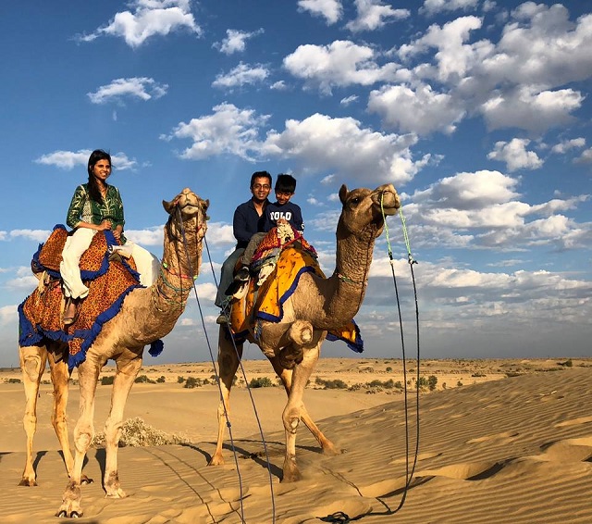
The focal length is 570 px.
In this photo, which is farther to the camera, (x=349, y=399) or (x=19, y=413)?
(x=349, y=399)

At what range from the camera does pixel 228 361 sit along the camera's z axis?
9156 millimetres

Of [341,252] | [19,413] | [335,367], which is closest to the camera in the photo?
[341,252]

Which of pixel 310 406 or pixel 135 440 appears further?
pixel 310 406

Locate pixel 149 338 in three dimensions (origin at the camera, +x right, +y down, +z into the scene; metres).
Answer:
(-1.61, 0.84, 6.21)

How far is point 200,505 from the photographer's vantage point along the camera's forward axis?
6422mm

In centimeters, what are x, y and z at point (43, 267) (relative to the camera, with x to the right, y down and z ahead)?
(-352, 7, 787)

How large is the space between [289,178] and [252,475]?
4.35 m

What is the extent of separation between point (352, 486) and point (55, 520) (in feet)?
10.8

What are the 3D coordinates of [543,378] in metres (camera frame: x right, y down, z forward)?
(5.64, 2.65, 12.90)

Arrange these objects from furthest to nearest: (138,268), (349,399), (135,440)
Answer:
1. (349,399)
2. (135,440)
3. (138,268)

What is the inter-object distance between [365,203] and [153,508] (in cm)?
417

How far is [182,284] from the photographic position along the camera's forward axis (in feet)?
18.9

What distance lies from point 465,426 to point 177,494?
489 centimetres

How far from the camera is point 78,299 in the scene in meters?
6.70

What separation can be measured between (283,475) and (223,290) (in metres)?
2.77

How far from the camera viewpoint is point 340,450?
9461 mm

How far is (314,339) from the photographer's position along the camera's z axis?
273 inches

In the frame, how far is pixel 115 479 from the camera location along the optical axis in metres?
6.98

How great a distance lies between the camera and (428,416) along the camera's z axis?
38.0ft

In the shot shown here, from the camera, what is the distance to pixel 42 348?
8.40m

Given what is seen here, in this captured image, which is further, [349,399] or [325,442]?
[349,399]

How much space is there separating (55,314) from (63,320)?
473 millimetres
